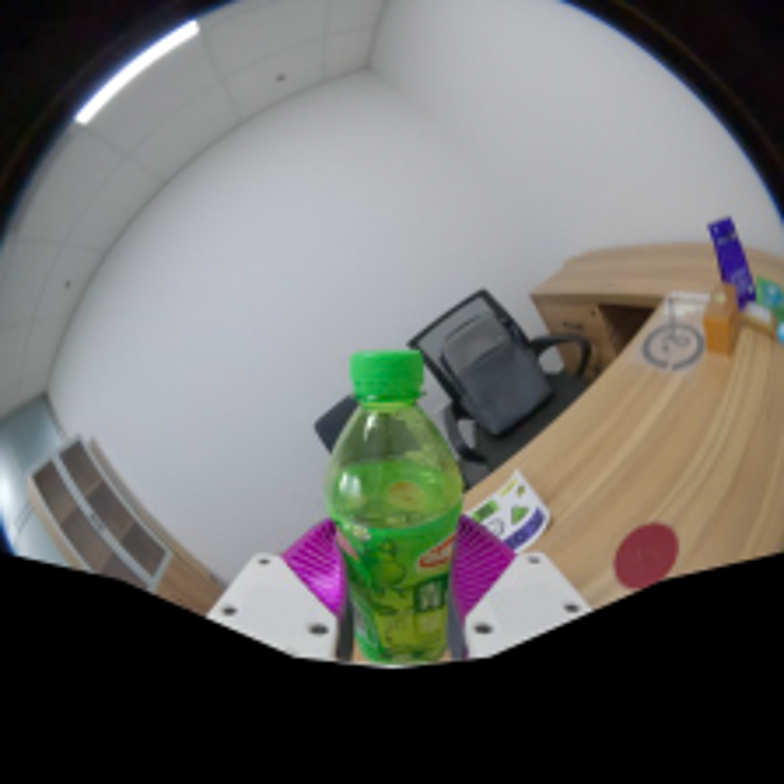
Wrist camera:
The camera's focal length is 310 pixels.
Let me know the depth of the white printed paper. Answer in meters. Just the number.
0.414
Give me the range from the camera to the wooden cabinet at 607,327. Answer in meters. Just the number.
0.839
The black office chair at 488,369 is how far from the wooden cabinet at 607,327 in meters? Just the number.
0.470
